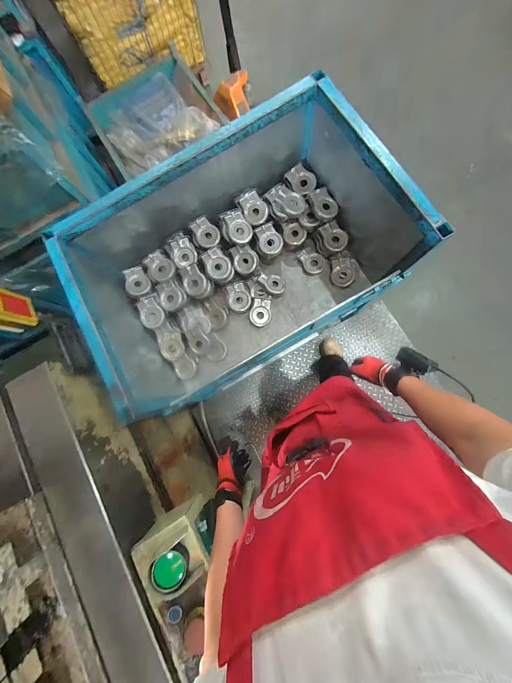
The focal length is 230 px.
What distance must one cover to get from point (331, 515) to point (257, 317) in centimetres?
83.3

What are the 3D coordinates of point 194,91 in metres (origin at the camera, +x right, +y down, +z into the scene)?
(-0.389, -1.590, 1.480)

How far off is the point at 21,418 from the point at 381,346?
1425 millimetres

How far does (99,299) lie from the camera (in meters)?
0.750

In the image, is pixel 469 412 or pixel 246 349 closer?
pixel 469 412

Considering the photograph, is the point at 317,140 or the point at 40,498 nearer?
the point at 40,498

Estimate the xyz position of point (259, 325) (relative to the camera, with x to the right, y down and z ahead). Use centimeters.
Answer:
(1.5, -6.8, 99.2)

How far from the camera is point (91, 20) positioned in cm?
130.4

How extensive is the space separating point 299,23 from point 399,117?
95.8 cm

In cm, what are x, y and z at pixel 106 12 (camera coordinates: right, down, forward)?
(-83.2, -183.3, 129.6)

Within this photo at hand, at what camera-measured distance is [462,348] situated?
6.010 feet

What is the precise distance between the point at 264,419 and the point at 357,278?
82.0 centimetres

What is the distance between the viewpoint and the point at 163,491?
28.12 inches

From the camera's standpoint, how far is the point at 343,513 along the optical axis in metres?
0.191

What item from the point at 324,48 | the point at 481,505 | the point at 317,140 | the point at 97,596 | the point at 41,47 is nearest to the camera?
the point at 481,505

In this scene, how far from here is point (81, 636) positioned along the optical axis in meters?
0.445

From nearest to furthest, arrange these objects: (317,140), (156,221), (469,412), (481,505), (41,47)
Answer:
(481,505) → (469,412) → (317,140) → (156,221) → (41,47)

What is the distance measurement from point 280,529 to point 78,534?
22.16 inches

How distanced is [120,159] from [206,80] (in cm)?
92.5

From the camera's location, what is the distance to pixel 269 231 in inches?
36.11

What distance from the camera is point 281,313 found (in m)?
0.988

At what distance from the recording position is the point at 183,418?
109.2 cm
